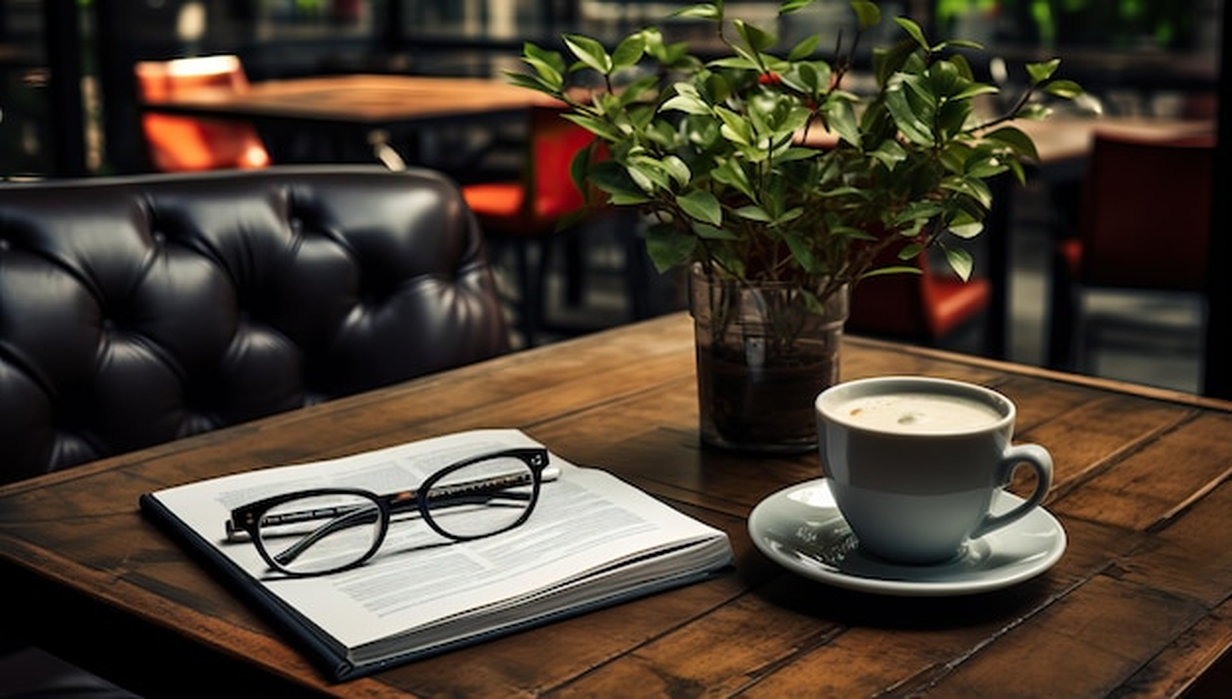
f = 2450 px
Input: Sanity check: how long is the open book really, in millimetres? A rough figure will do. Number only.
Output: 257
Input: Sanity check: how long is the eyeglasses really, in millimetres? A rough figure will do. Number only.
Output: 149
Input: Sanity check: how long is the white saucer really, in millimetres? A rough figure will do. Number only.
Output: 141
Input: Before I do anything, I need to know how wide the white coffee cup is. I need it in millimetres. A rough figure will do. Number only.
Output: 104
